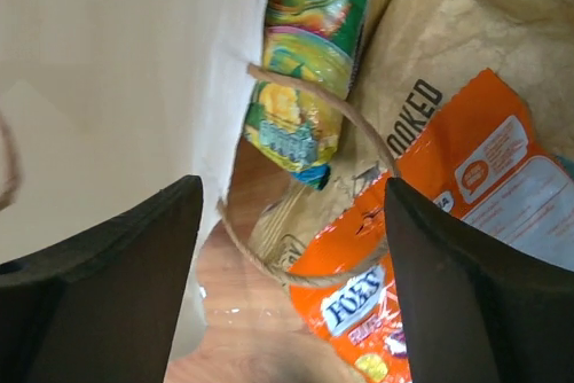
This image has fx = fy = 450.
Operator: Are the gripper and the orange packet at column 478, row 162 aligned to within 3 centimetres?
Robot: Nope.
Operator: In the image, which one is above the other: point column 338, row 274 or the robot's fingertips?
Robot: The robot's fingertips.
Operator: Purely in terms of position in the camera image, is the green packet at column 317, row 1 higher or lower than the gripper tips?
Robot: Higher.
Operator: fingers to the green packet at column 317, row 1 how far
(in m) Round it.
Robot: 0.08 metres.
